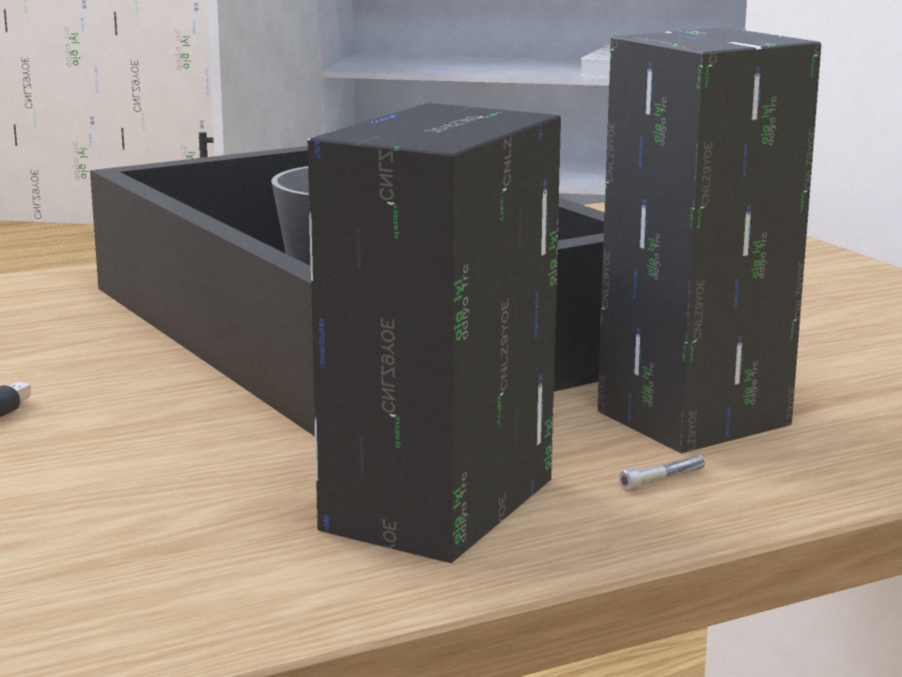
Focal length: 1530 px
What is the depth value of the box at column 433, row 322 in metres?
around 0.568 m
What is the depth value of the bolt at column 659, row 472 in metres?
around 0.667 m
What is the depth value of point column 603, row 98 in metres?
around 2.604 m
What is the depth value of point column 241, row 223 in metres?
around 0.980 m
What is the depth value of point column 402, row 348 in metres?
around 0.578 m
